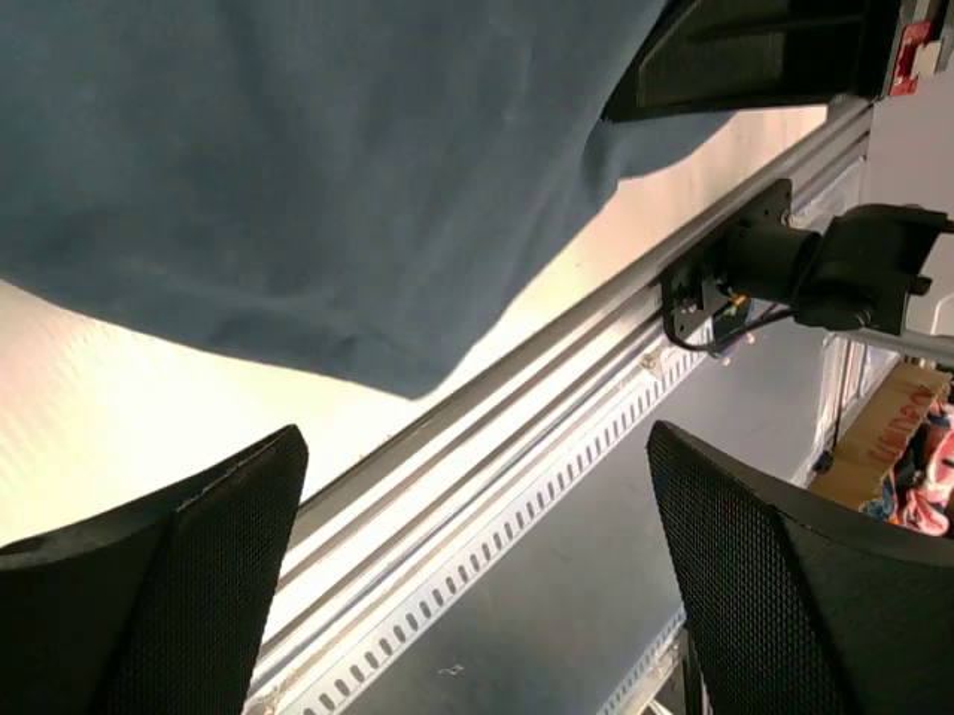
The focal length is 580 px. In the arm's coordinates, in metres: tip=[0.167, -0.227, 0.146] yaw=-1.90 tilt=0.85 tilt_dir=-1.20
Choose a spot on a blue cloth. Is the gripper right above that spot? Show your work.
Blue cloth: at (325, 186)
Spot straight below the gripper: (278, 320)
Gap right in the image ≈ 0.018 m
Gap up in the image ≈ 0.052 m
Image right, in the arm's axes = (cos(yaw), sin(yaw)) = (cos(-1.90), sin(-1.90)) = (-0.323, -0.946)
Image up, in the arm's axes = (-sin(yaw), cos(yaw)) = (0.946, -0.323)
Move = gap right × image right + gap up × image up = 0.018 × (-0.323, -0.946) + 0.052 × (0.946, -0.323) = (0.043, -0.034) m
Target = tip + move = (0.167, -0.227) + (0.043, -0.034) = (0.210, -0.261) m
Distance to move = √(0.043² + (-0.034)²) = 0.055 m
Lined up (within 0.02 m)? 0.055 ≥ 0.02, so no
